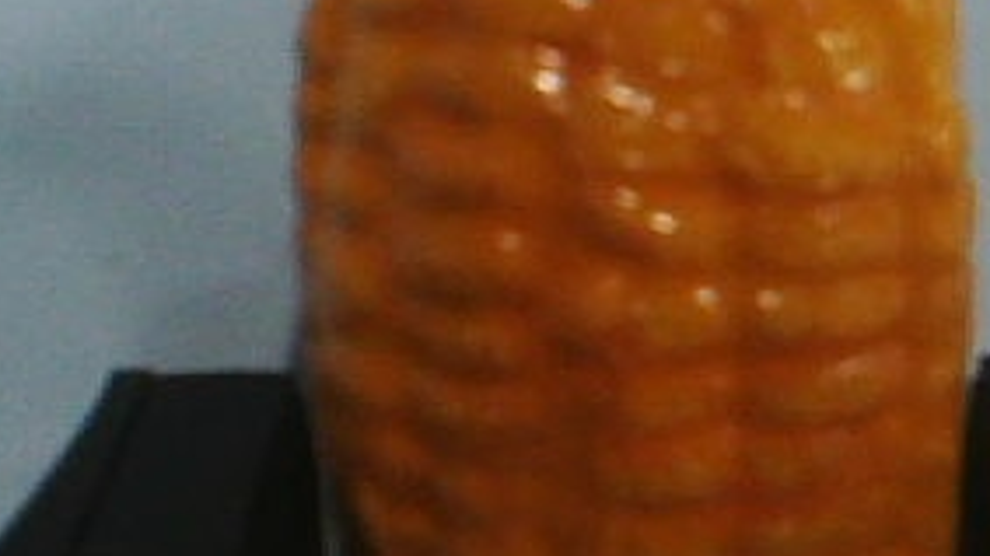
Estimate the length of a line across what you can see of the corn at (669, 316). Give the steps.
Physical span ~ 4.3 cm
Endpoints: (309, 316), (967, 316)
Span in pixels = 967 - 309 = 658 px
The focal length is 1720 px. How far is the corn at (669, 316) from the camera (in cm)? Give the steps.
Depth = focal length * physical span / span in pixels = 1720 * 4.3 / 658 = 11.2 cm
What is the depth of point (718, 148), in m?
0.105
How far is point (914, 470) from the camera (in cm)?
11.0
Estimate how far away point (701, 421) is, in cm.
10.5
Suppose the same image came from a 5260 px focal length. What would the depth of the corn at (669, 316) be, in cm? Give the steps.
Depth = focal length * physical span / span in pixels = 5260 * 4.3 / 658 = 34.4 cm
